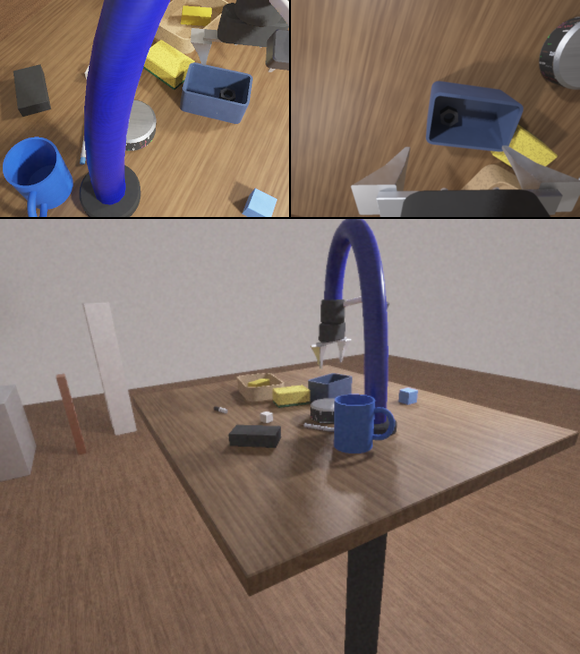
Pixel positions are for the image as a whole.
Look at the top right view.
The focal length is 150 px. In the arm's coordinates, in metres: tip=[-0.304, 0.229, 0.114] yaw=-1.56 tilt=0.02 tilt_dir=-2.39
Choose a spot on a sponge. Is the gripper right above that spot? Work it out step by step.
Sponge: pixel (528, 148)
Going straight down, the gripper lands at: (448, 115)
Gap right in the image ≈ 0.115 m
Gap up in the image ≈ -0.039 m
Image right, in the arm's axes = (cos(yaw), sin(yaw)) = (cos(-1.56), sin(-1.56)) = (0.011, -1.000)
Image up, in the arm's axes = (-sin(yaw), cos(yaw)) = (1.000, 0.011)
Move = gap right * image right + gap up * image up = 0.115 * (0.011, -1.000) + (-0.039) * (1.000, 0.011) = (-0.038, -0.115) m
New position = tip + move = (-0.304, 0.229) + (-0.038, -0.115) = (-0.342, 0.114) m
Distance to move = sqrt((-0.038)^2 + (-0.115)^2) = 0.121 m
Lined up (within 0.02 m)? 0.121 >= 0.02, so no
